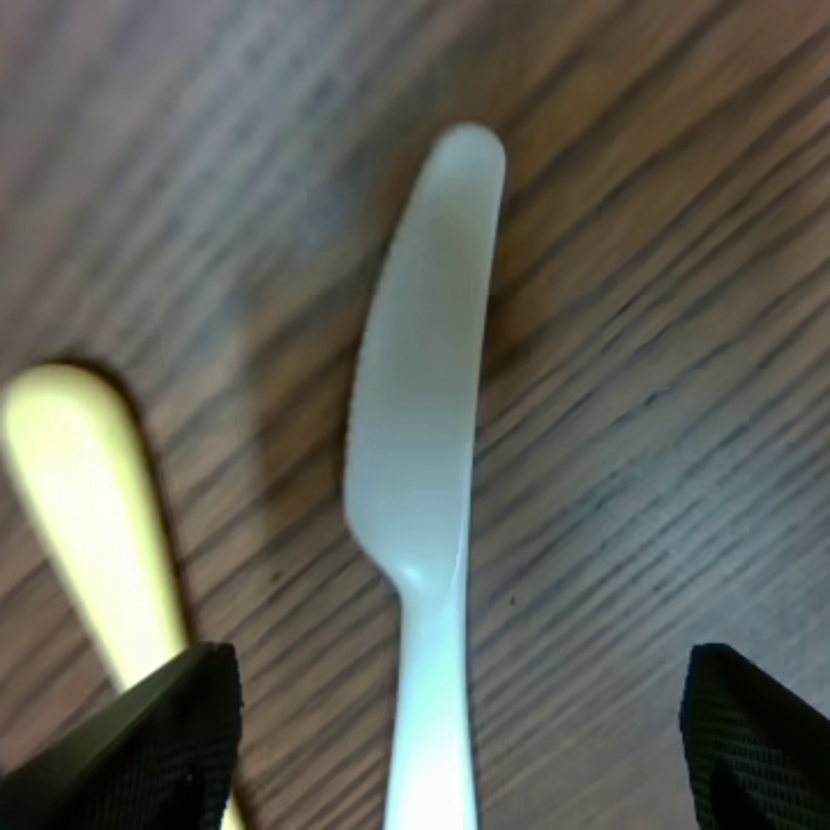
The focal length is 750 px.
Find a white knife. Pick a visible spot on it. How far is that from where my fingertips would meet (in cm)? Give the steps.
Where the fingertips would meet: pixel (446, 686), depth ≈ 9.5 cm
White knife: pixel (411, 429), depth ≈ 13.4 cm
Forward = object depth - fingertip depth = 13.4 - 9.5 = 3.9 cm
Right of the fingertips ≈ -0.6 cm
Down from the fingertips ≈ -3.2 cm
Straight-line distance = √(forward² + right² + down²) = √(3.9² + (-0.6)² + (-3.2)²) = 5.1 cm
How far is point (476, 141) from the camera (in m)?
0.117
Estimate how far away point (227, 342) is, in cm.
12.8
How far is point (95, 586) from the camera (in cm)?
13.9
